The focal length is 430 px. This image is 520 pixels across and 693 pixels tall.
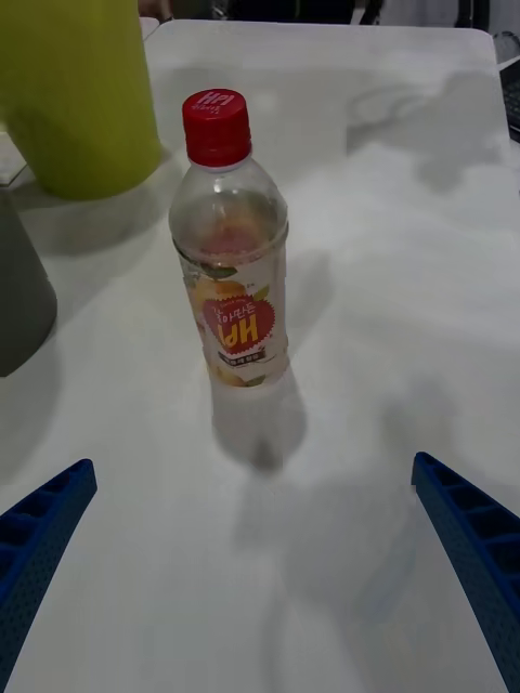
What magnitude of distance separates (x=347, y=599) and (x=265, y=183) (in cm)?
24.5

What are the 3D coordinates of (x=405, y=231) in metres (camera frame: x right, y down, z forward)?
(0.152, -0.121, 0.438)

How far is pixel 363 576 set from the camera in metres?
0.261

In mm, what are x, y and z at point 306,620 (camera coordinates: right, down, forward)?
(28, 161, 250)

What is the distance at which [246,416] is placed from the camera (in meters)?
0.329

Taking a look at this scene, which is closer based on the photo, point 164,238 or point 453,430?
point 453,430

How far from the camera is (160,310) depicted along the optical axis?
39.6 cm

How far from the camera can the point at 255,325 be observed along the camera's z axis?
27.6 cm

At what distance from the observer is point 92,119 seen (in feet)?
1.408

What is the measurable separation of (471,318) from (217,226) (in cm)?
25.9

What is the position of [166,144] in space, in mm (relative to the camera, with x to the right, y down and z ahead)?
(-122, -270, 560)

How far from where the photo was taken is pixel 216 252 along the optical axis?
22.4 centimetres

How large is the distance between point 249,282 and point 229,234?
0.034 metres

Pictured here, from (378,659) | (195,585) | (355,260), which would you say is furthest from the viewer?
(355,260)

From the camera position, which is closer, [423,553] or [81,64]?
[423,553]

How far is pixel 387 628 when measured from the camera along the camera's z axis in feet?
0.803

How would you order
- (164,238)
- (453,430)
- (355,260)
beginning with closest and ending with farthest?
(453,430)
(355,260)
(164,238)

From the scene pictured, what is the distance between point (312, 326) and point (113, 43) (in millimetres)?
322

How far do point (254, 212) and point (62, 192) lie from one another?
1.250ft

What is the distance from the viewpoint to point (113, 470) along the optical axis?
0.310m

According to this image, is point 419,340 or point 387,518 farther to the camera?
point 419,340

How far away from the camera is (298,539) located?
276mm

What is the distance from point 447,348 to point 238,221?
22.5 cm
